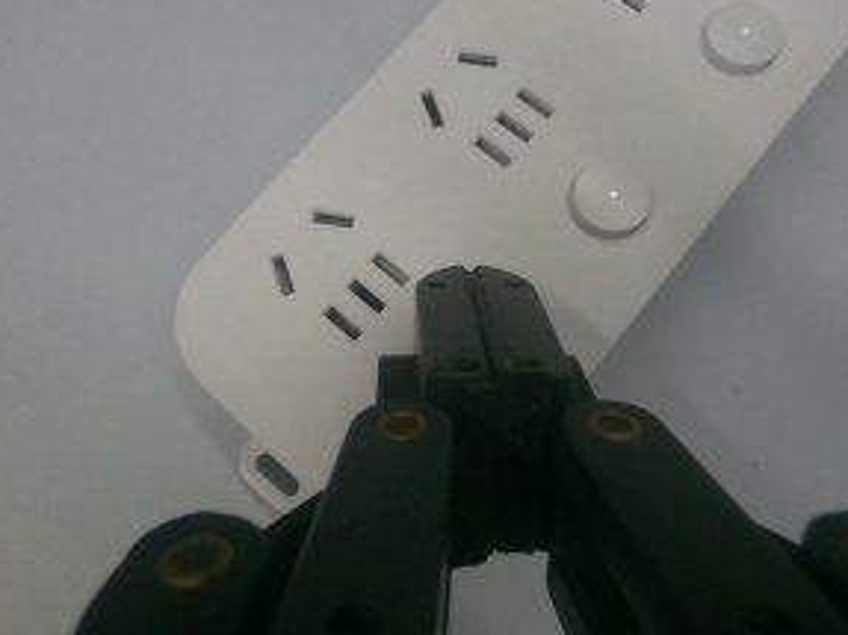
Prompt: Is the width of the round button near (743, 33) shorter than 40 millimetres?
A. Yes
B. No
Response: A. Yes

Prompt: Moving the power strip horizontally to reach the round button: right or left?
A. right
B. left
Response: A. right

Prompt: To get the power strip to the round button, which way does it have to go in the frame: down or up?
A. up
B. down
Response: A. up

